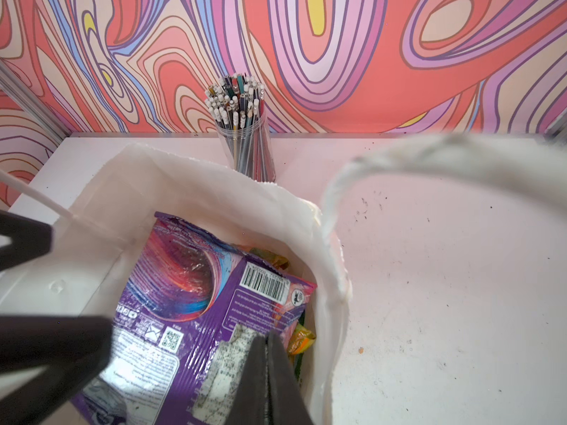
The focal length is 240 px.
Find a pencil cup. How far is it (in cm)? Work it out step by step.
Location: (246, 142)
Endpoints: (225, 152), (270, 145)
Size in pixels = sqrt((270 - 225)**2 + (152 - 145)**2) = 46 px
True size ~ 7.9 cm
Depth = focal length * true size / size in pixels = 240 * 7.9 / 46 = 41.2 cm
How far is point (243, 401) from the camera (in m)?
0.062
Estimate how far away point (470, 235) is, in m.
0.369
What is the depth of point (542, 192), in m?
0.385
